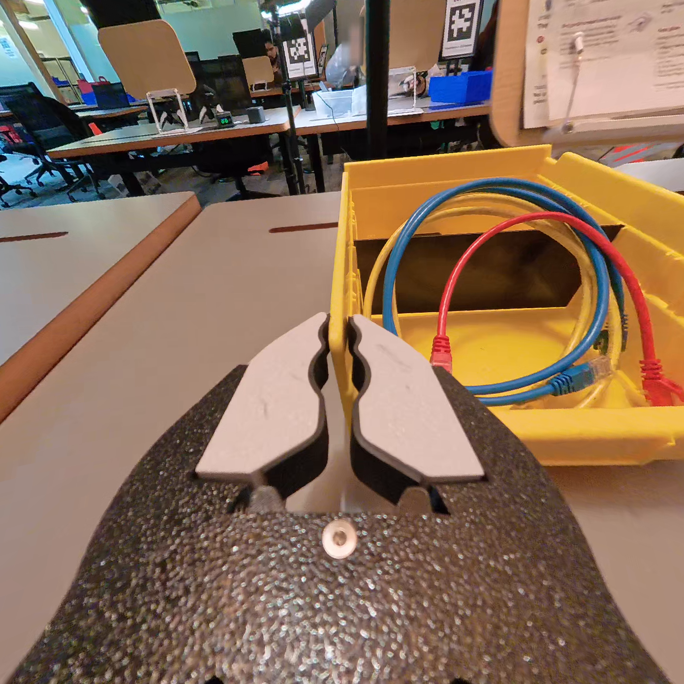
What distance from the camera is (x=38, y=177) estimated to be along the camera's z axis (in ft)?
12.312

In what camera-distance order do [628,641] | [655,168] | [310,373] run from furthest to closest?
[655,168], [310,373], [628,641]

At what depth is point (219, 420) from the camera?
7.5cm

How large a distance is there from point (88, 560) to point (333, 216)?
493mm

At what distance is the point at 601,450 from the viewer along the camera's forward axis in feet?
0.428

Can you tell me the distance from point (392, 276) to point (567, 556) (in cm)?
14.9

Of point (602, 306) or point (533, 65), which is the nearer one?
point (602, 306)

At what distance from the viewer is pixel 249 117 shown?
141.7 cm

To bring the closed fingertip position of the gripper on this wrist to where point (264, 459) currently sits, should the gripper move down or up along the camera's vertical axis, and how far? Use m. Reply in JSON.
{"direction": "down", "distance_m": 0.038}

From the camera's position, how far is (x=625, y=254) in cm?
20.3

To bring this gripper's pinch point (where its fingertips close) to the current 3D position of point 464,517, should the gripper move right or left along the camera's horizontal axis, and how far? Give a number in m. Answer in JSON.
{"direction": "right", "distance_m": 0.024}

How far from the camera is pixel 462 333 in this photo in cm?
24.6

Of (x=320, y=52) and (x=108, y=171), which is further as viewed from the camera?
(x=320, y=52)

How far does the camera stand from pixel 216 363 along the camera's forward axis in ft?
0.829

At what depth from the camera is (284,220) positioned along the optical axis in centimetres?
48.4

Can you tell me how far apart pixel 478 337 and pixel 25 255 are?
0.598 metres

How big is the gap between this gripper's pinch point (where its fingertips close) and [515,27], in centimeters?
42.4

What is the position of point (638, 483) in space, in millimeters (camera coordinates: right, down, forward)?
(162, 77, 157)

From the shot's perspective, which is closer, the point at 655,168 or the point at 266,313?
the point at 266,313

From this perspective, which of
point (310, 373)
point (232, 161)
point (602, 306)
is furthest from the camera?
point (232, 161)

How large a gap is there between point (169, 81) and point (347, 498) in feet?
6.240

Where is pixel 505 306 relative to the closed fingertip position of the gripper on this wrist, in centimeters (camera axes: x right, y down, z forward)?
(14.8, -2.1, 11.7)

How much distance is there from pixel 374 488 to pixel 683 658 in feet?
0.510

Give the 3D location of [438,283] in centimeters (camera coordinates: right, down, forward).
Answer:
(8.2, -5.0, 24.6)

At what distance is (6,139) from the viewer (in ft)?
12.095

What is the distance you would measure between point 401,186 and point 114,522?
0.344 metres

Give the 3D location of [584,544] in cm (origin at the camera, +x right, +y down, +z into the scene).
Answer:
(4.4, 3.7, 5.2)
